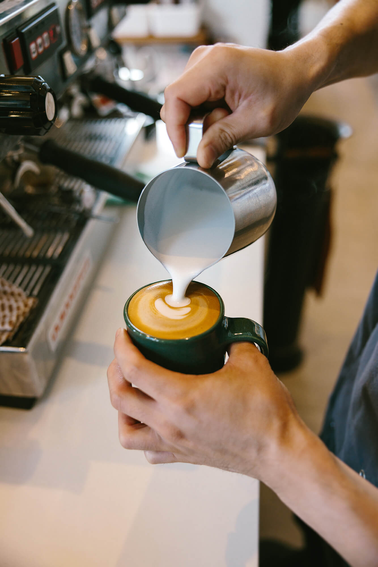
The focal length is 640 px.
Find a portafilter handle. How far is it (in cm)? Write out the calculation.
Pixel: (90, 171)
Opposite edges: (25, 144), (139, 192)
Span in the image = sqrt((139 - 25)**2 + (192 - 144)**2) = 124 px
Physical span ~ 14.3 cm
Depth = focal length * physical span / span in the image = 640 * 14.3 / 124 = 73.8 cm
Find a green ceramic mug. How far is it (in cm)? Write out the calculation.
Pixel: (197, 345)
Opposite edges: (137, 346), (265, 337)
Span in the image = sqrt((265 - 137)**2 + (346 - 337)**2) = 128 px
Physical span ~ 10.0 cm
Depth = focal length * physical span / span in the image = 640 * 10.0 / 128 = 50.0 cm
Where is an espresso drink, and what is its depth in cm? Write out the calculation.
Pixel: (170, 316)
Opposite edges: (127, 311), (219, 310)
Span in the image = sqrt((219 - 127)**2 + (311 - 310)**2) = 92 px
Physical span ~ 7.4 cm
Depth = focal length * physical span / span in the image = 640 * 7.4 / 92 = 51.5 cm
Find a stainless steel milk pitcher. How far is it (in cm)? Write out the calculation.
Pixel: (217, 180)
Opposite edges: (146, 184), (275, 196)
Span in the image = sqrt((275 - 146)**2 + (196 - 184)**2) = 130 px
Physical span ~ 10.8 cm
Depth = focal length * physical span / span in the image = 640 * 10.8 / 130 = 53.2 cm
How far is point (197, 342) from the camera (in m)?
0.485
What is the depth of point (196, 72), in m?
0.525
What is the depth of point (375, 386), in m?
0.618
